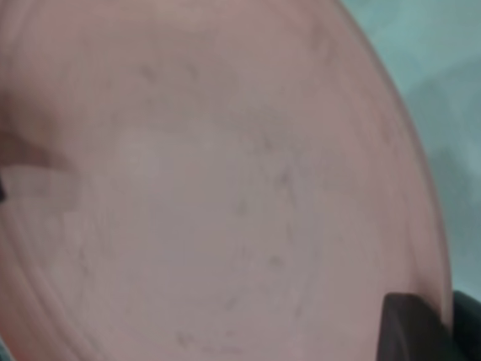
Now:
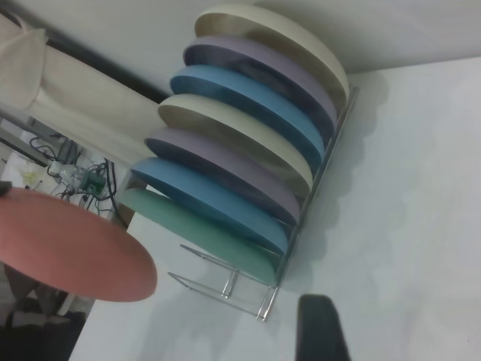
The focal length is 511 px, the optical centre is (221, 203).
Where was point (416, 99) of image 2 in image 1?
out of view
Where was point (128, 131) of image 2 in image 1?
out of view
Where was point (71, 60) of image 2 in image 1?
out of view
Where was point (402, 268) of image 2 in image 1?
[417, 16]
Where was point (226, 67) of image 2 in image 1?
out of view
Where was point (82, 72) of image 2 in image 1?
out of view
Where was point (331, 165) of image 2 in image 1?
out of view
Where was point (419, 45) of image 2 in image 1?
out of view
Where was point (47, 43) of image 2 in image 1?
out of view
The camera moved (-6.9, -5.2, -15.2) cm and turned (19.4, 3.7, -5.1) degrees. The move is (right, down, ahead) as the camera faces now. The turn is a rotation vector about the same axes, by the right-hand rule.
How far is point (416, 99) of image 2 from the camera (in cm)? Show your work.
In image 1: out of view, so can't triangulate
Depth by eye ≈ 55.0 cm
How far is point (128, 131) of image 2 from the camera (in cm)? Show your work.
In image 1: out of view, so can't triangulate
Depth by eye ≈ 103.3 cm
